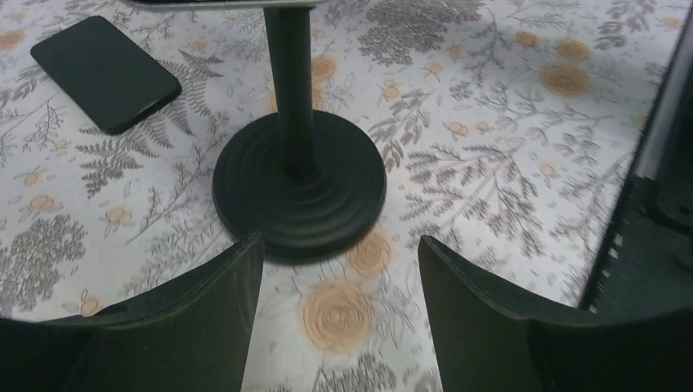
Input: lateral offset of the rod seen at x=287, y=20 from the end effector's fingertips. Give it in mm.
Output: Close to 22 mm to the left.
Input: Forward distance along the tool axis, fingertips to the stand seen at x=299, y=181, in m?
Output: Roughly 0.072 m ahead of the tips.
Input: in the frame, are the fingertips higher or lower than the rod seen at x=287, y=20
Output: In the frame, the fingertips appear lower than the rod seen at x=287, y=20.
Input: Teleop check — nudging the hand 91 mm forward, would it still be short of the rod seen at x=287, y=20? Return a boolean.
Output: false
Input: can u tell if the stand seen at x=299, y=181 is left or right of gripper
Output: left
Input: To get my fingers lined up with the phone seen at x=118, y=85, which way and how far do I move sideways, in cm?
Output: 19.0 cm to the left to line up with the phone seen at x=118, y=85.
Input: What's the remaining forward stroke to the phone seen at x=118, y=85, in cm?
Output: Still 17.8 cm.
